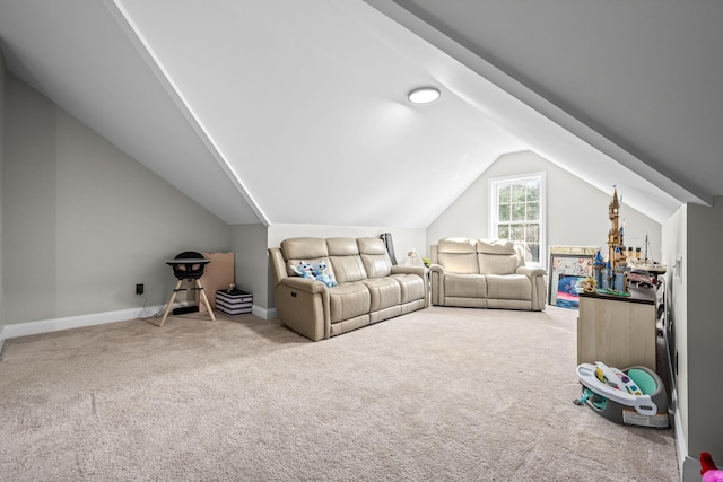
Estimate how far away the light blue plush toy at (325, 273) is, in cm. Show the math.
Edges: (317, 261), (331, 287)
Real span ~ 35.6 cm
Apparent span = sqrt((331 - 317)**2 + (287 - 261)**2) = 30 px
Focal length ~ 310 px
Distance from the camera = focal length * real span / apparent span = 310 * 35.6 / 30 = 367.9 cm
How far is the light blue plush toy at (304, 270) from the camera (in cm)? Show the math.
Edges: (290, 266), (313, 271)
Real span ~ 27.8 cm
Apparent span = sqrt((313 - 290)**2 + (271 - 266)**2) = 24 px
Distance from the camera = focal length * real span / apparent span = 310 * 27.8 / 24 = 359.1 cm
